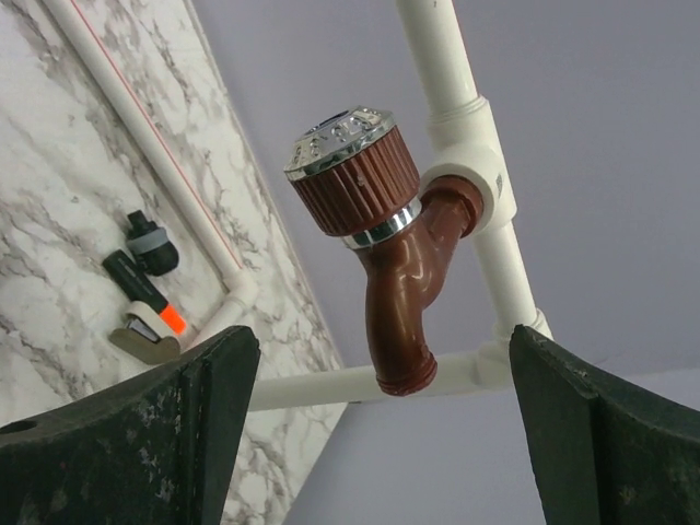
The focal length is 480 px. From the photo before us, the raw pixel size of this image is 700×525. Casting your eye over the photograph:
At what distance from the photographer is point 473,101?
0.218m

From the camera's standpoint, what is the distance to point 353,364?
0.827 metres

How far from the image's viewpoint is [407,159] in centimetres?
14.8

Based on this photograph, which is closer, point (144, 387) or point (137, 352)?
point (144, 387)

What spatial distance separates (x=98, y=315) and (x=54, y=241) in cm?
7.6

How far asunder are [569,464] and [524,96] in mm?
549

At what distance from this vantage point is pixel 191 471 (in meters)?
0.106

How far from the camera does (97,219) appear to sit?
48.2 centimetres

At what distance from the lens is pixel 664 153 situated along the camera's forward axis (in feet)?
1.714

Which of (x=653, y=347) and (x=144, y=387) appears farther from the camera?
(x=653, y=347)

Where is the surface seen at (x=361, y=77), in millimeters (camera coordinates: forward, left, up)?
(620, -16, 241)

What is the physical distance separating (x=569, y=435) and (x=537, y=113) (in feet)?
1.793

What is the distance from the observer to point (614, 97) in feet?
1.701

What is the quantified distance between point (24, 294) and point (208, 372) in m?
0.377

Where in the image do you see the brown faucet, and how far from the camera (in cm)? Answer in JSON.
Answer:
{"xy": [394, 257], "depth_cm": 14.9}

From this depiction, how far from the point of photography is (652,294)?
1.953 feet

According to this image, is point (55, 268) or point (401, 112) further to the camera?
point (401, 112)

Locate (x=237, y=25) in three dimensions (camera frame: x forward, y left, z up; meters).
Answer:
(0.659, 0.150, 0.321)
